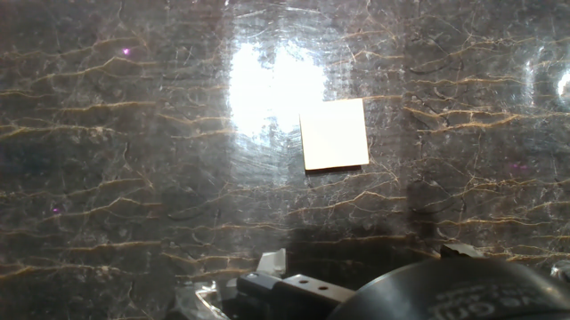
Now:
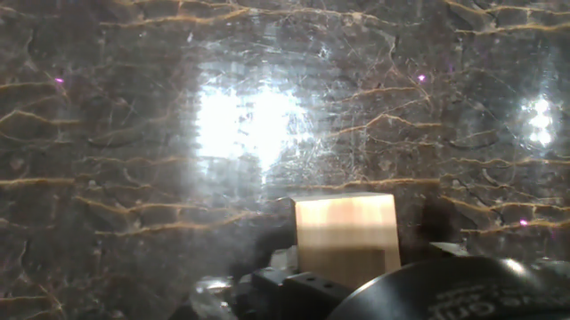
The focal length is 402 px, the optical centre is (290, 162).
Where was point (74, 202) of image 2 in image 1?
[156, 117]
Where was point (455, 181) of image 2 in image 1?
[414, 96]
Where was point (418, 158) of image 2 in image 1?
[387, 80]
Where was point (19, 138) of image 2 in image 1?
[117, 75]
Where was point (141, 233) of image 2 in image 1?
[200, 136]
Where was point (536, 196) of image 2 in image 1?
[473, 104]
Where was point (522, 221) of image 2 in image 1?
[462, 122]
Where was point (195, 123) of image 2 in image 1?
[232, 61]
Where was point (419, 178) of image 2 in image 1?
[388, 94]
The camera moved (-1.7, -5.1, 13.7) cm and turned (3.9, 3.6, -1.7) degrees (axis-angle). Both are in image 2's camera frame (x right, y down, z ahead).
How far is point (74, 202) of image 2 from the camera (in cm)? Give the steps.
Same point in image 1: (156, 117)
Lens distortion: small
With the camera's turn undone = (156, 117) rotated by (-3.9, -3.6, 1.7) degrees = (129, 139)
Disparity in y = 139 - 202 = -63 px
Pixels from centre = 139 - 162 = -23 px
Depth = (focal length * move down - pixels from centre * move ahead) / disparity = (402 * (-5.1) - (-23) * 13.7) / (-63) = (-2050.2 - (-315.1)) / (-63) = -1735.1 / (-63) = 27.5 cm
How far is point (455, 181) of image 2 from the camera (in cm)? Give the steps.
Same point in image 1: (414, 96)
Lens distortion: small
With the camera's turn undone = (414, 96) rotated by (-3.9, -3.6, 1.7) degrees = (387, 128)
Disparity in x = 387 - 455 = -68 px
Pixels from centre = 387 - 290 = 97 px
Depth = (focal length * move right - pixels from centre * move ahead) / disparity = (402 * (-1.7) - 97 * 13.7) / (-68) = (-683.4 - 1328.9) / (-68) = -2012.3 / (-68) = 29.6 cm
